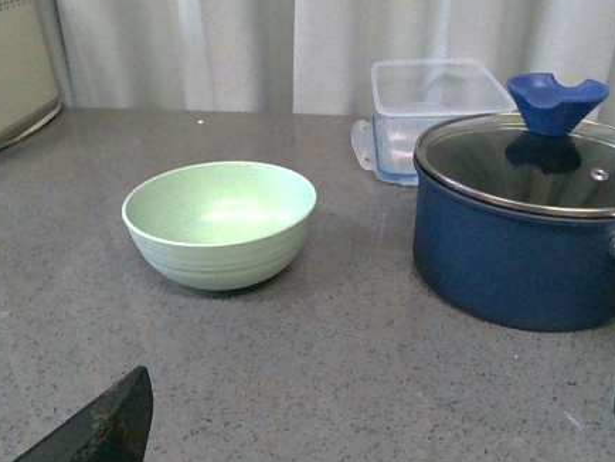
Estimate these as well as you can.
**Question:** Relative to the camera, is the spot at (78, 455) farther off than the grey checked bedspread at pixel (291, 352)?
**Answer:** The camera can't see the grey checked bedspread from here.

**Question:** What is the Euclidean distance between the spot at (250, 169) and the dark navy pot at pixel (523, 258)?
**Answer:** My estimate is 221 millimeters.

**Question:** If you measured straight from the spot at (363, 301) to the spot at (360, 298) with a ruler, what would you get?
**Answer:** Approximately 4 millimeters.

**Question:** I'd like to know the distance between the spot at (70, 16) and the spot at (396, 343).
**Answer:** Around 613 millimeters.

